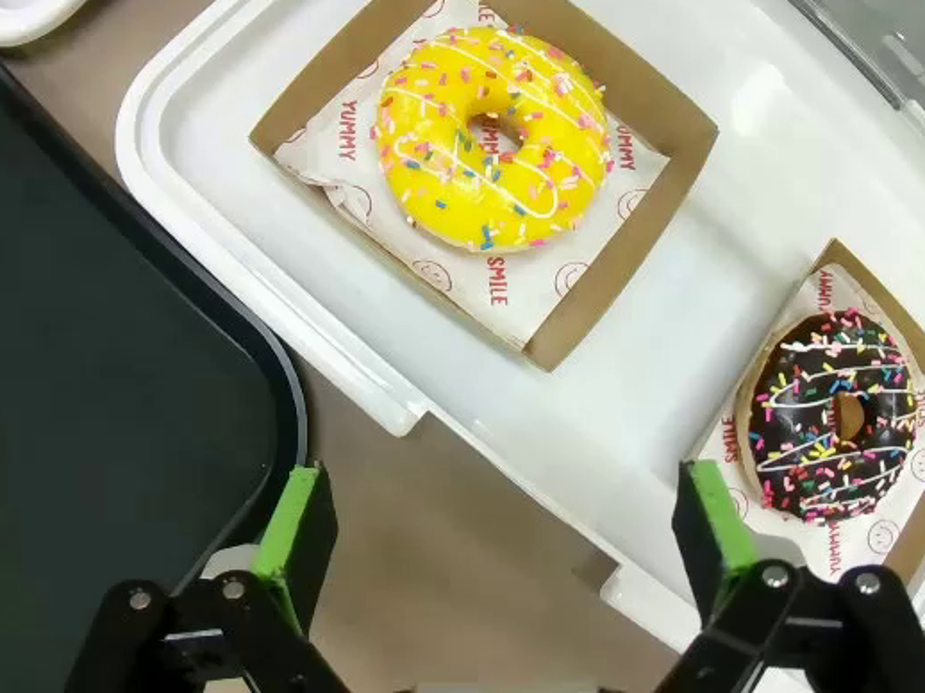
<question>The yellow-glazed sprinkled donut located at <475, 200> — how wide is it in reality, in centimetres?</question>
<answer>8.6 centimetres.</answer>
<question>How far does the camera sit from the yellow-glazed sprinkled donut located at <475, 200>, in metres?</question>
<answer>0.227 metres.</answer>
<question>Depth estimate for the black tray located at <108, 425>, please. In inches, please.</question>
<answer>9.1 inches.</answer>
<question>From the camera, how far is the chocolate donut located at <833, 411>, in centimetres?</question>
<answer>23.4 centimetres.</answer>
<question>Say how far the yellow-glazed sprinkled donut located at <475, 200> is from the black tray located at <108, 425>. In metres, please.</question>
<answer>0.176 metres.</answer>
